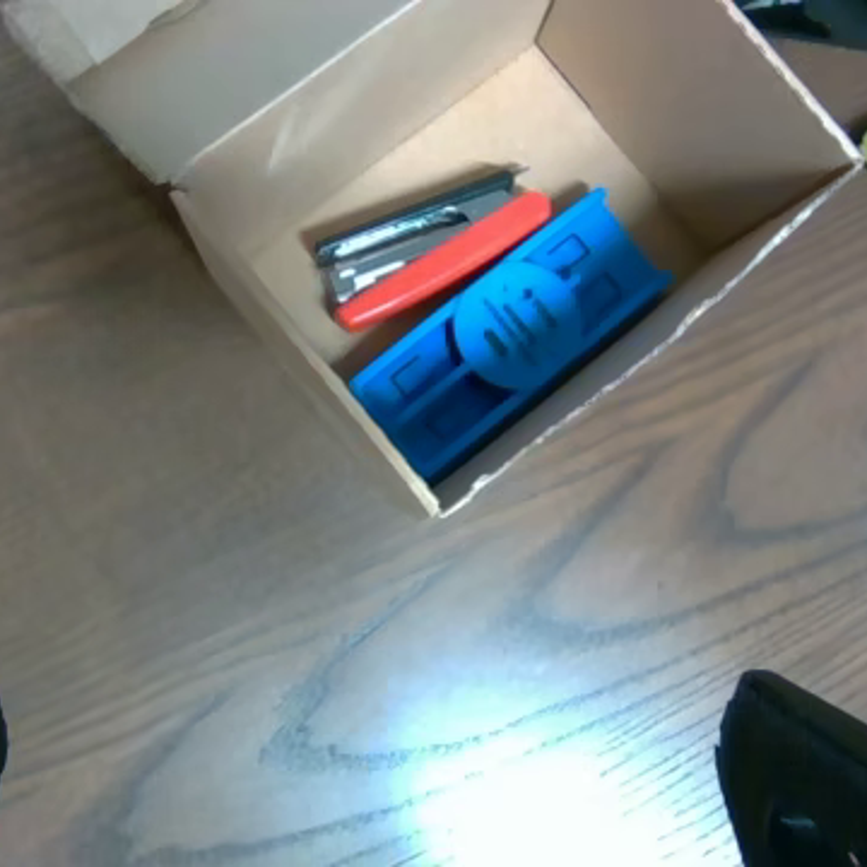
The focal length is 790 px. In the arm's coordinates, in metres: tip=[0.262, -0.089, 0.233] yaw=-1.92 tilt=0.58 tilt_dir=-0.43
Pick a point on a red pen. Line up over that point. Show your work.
Red pen: pixel (506, 227)
Spot straight below the gripper: (321, 583)
Offset right in the picture ≈ 0.075 m
Offset up in the picture ≈ 0.151 m
Picture right, in the arm's axes = (cos(yaw), sin(yaw)) = (cos(-1.92), sin(-1.92)) = (-0.342, -0.940)
Picture up, in the arm's axes = (-sin(yaw), cos(yaw)) = (0.940, -0.342)
Move = offset right * picture right + offset up * picture up = 0.075 * (-0.342, -0.940) + 0.151 * (0.940, -0.342) = (0.116, -0.122) m
Goal = tip + move = (0.262, -0.089) + (0.116, -0.122) = (0.378, -0.211) m
Length of the move = sqrt(0.116^2 + (-0.122)^2) = 0.168 m
Lined up before moving (within 0.02 m)? 0.168 >= 0.02, so no
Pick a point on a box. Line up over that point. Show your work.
Box: pixel (297, 107)
Spot straight below the gripper: (321, 583)
Offset right in the picture ≈ -0.013 m
Offset up in the picture ≈ 0.164 m
Picture right, in the arm's axes = (cos(yaw), sin(yaw)) = (cos(-1.92), sin(-1.92)) = (-0.342, -0.940)
Picture up, in the arm's axes = (-sin(yaw), cos(yaw)) = (0.940, -0.342)
Move = offset right * picture right + offset up * picture up = -0.013 * (-0.342, -0.940) + 0.164 * (0.940, -0.342) = (0.159, -0.044) m
Goal = tip + move = (0.262, -0.089) + (0.159, -0.044) = (0.421, -0.133) m
Length of the move = sqrt(0.159^2 + (-0.044)^2) = 0.165 m
Lined up before moving (within 0.02 m)? 0.165 >= 0.02, so no
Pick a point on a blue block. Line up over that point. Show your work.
Blue block: pixel (506, 338)
Spot straight below the gripper: (321, 583)
Offset right in the picture ≈ 0.073 m
Offset up in the picture ≈ 0.102 m
Picture right, in the arm's axes = (cos(yaw), sin(yaw)) = (cos(-1.92), sin(-1.92)) = (-0.342, -0.940)
Picture up, in the arm's axes = (-sin(yaw), cos(yaw)) = (0.940, -0.342)
Move = offset right * picture right + offset up * picture up = 0.073 * (-0.342, -0.940) + 0.102 * (0.940, -0.342) = (0.071, -0.104) m
Goal = tip + move = (0.262, -0.089) + (0.071, -0.104) = (0.333, -0.193) m
Length of the move = sqrt(0.071^2 + (-0.104)^2) = 0.126 m
Lined up before moving (within 0.02 m)? 0.126 >= 0.02, so no
